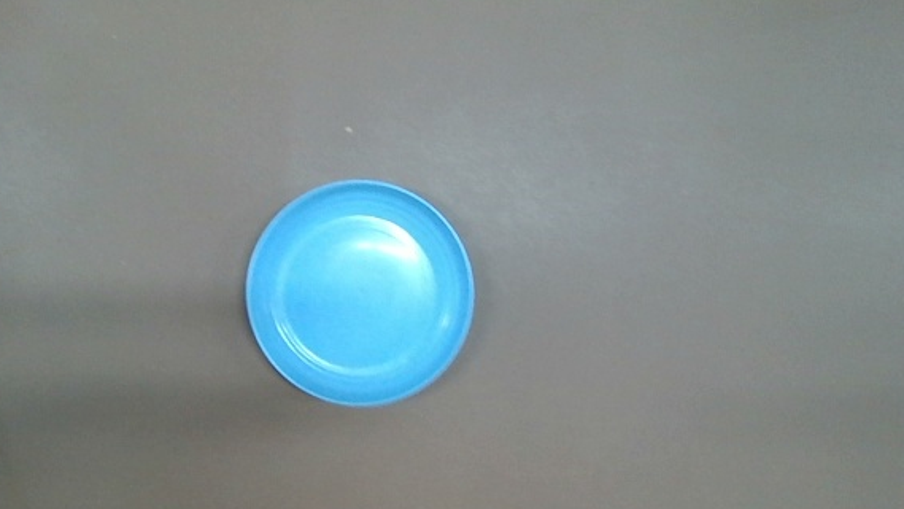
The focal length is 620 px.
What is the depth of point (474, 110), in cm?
54.2
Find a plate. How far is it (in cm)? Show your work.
Position in the image: (361, 288)
Edge pixels: (247, 292), (474, 292)
Size in the image = 474 − 247 = 227 px
Real size ≈ 19.8 cm
Distance = focal length × real size ÷ size in the image = 620 × 19.8 ÷ 227 = 54.1 cm
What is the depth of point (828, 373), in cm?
59.7
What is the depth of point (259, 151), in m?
0.53
